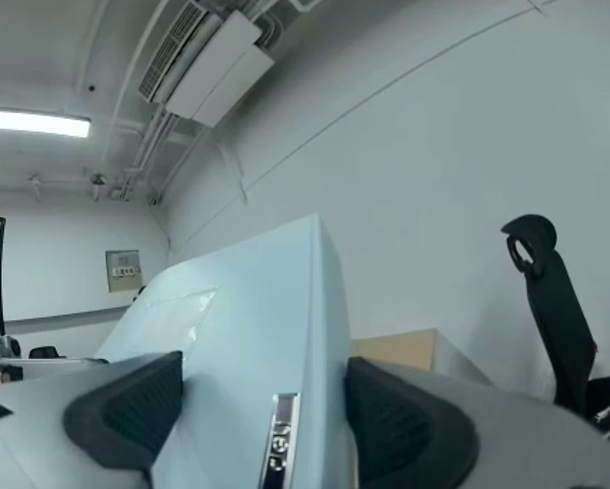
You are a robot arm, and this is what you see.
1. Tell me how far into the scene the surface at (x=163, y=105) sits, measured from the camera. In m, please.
1.440m
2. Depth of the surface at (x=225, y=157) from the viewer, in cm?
195.7cm
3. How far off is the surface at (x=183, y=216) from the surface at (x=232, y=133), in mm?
1248mm
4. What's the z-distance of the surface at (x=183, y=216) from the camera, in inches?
98.3in
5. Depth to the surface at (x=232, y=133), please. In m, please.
2.024m
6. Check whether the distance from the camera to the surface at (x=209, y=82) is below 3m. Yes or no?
yes
